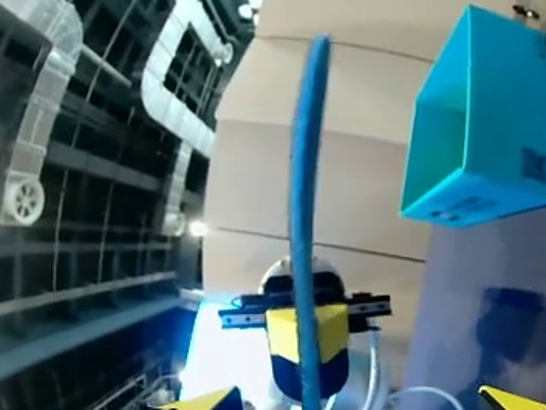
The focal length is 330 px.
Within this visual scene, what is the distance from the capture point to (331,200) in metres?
1.871

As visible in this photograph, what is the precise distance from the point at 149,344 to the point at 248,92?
5256 millimetres

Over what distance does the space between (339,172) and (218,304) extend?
1.076 m

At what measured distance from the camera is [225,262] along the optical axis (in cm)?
208.5

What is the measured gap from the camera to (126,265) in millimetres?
5217

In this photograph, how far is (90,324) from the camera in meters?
4.178

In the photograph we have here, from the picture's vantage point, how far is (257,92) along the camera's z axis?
78.10 inches

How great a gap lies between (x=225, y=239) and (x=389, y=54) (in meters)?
1.637

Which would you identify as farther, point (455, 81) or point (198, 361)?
point (198, 361)

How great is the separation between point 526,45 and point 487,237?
0.347m

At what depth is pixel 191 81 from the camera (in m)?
5.413

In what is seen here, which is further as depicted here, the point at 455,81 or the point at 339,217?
the point at 339,217

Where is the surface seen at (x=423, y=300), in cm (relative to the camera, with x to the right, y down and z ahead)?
(41.1, 26.0, 80.1)

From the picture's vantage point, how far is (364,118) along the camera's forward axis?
1807 millimetres

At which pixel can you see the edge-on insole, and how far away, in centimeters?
(303, 282), 12.3 centimeters

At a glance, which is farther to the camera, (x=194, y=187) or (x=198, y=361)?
(x=194, y=187)

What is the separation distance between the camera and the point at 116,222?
192.78 inches

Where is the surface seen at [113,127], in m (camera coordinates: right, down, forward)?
(-2.432, -1.240, 4.409)
